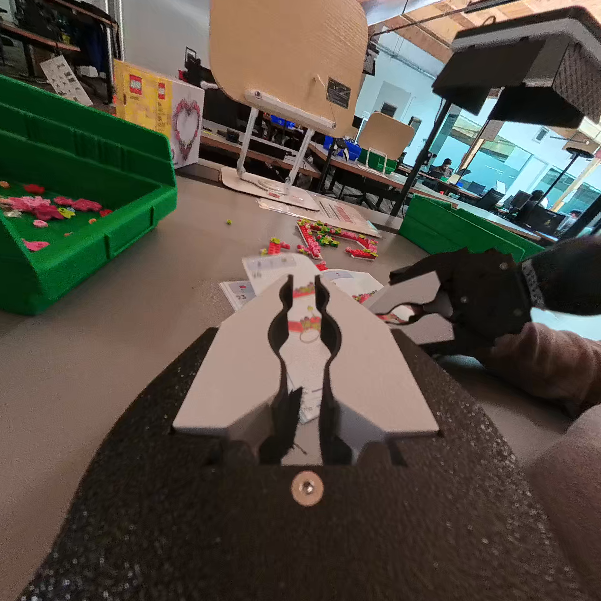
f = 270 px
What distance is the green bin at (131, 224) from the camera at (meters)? Roughly 0.241 m from the viewpoint.
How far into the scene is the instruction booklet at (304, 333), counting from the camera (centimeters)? Maybe 26.0 cm.
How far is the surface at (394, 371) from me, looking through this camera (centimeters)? It's about 7.8 cm away.
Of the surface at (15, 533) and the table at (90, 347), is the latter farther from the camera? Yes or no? yes
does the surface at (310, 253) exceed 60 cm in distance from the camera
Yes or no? no
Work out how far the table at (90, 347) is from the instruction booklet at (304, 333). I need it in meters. ~0.166 m
